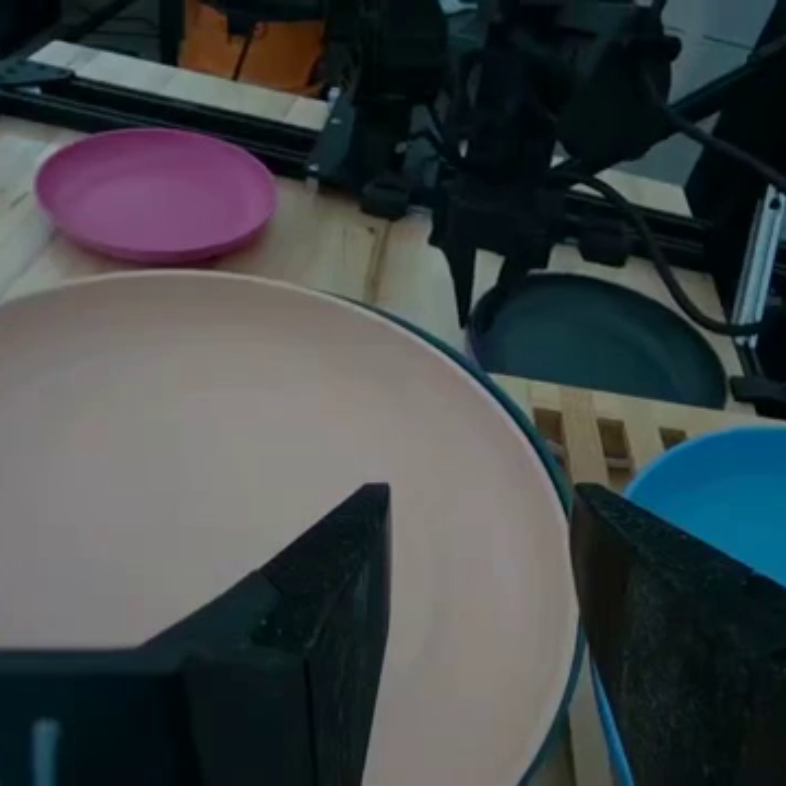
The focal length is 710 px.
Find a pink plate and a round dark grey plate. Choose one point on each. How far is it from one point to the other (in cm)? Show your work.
Pink plate: at (153, 195), depth ≈ 63.0 cm
Round dark grey plate: at (566, 330), depth ≈ 60.2 cm
Gap in the image plane ≈ 38.4 cm
Depth gap = 63.0 − 60.2 = 2.8 cm
Straight-line distance = √(gap in the image plane² + depth gap²) = √(38.4² + 2.8²) = 38.5 cm
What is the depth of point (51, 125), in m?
0.697
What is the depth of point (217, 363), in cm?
24.7
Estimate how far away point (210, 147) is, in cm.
67.1
